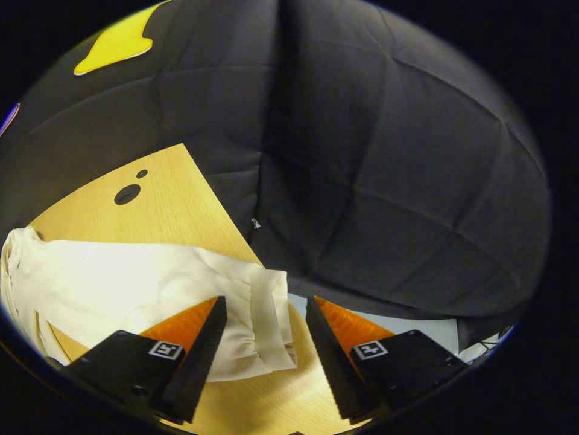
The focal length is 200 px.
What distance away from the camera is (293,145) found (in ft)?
1.604

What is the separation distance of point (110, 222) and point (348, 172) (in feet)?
1.656

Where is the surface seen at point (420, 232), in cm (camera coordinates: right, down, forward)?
(35.4, 4.1, 42.9)

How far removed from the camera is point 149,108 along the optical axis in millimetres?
264

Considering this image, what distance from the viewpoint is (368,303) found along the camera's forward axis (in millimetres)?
715

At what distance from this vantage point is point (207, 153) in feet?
1.556

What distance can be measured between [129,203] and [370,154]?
0.489m

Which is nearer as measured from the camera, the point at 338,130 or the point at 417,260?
the point at 338,130

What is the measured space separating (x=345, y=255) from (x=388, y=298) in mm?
297

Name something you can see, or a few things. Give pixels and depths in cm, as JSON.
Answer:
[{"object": "bench", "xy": [159, 181], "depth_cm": 27.8}]

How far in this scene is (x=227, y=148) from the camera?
0.502m

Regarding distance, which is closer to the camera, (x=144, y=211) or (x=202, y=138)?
(x=144, y=211)

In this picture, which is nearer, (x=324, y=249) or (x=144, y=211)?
(x=144, y=211)

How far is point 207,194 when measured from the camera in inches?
10.37

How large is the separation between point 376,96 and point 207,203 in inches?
15.91

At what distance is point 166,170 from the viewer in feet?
0.992

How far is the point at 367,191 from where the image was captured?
0.448 m

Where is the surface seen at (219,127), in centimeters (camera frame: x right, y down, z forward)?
(-17.6, -27.3, 43.2)
